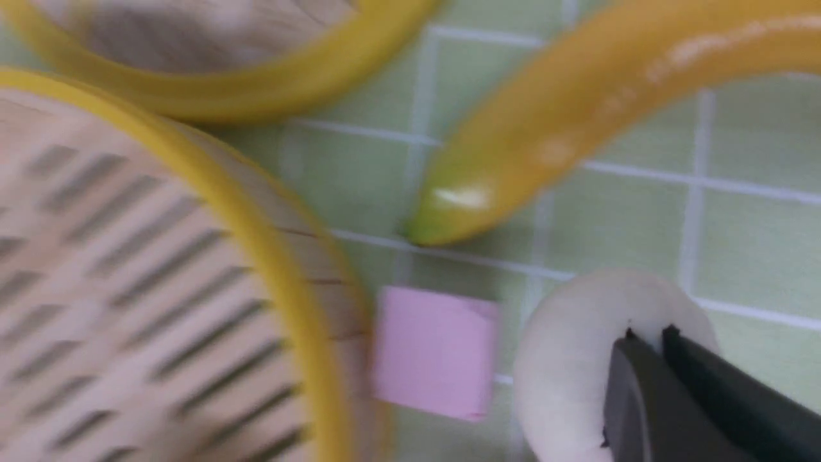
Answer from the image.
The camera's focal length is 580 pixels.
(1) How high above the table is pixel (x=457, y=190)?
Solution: 2.6 cm
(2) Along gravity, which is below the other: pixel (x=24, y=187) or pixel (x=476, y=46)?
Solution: pixel (x=476, y=46)
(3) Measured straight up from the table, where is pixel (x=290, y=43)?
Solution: 1.9 cm
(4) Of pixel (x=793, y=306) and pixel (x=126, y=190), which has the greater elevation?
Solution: pixel (x=126, y=190)
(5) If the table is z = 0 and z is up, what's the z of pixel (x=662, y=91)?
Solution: 2.6 cm
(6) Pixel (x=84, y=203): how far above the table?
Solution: 2.6 cm
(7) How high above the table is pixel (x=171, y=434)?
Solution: 2.5 cm
